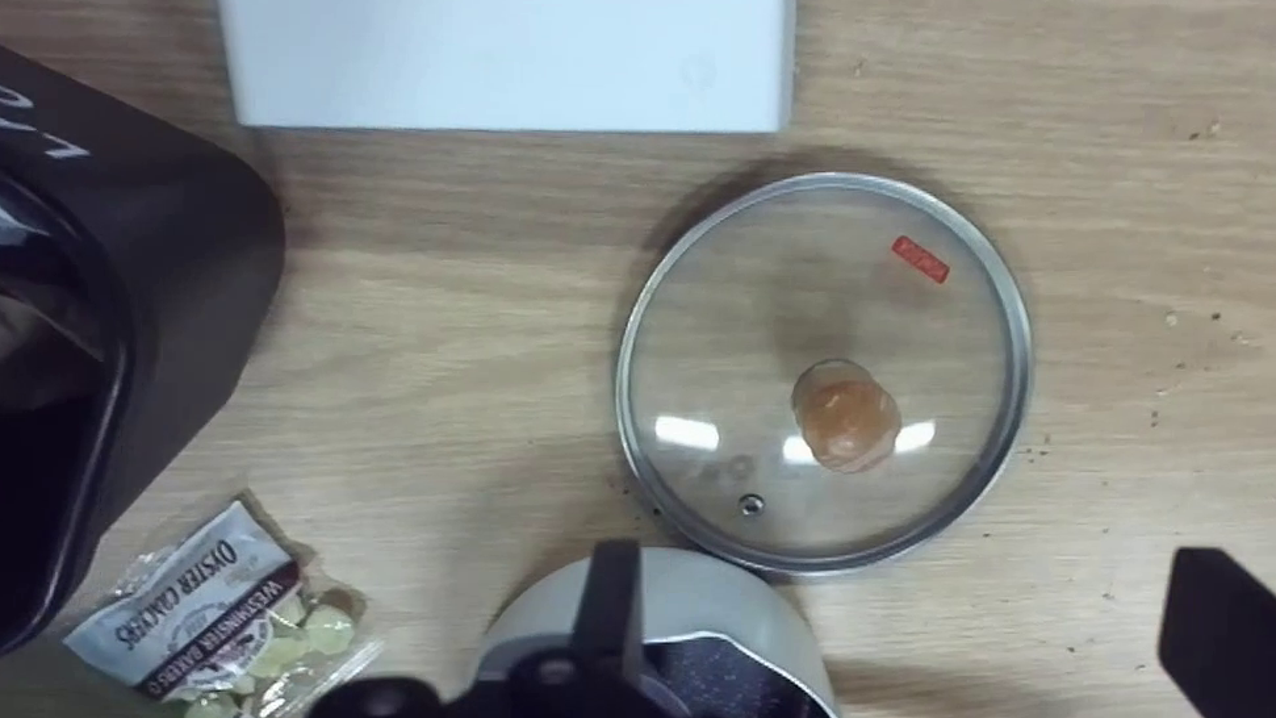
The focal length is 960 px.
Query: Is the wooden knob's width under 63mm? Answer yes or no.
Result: yes
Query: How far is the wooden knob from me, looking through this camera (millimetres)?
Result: Approximately 334mm.
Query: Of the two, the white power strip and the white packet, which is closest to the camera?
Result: That would be the white power strip.
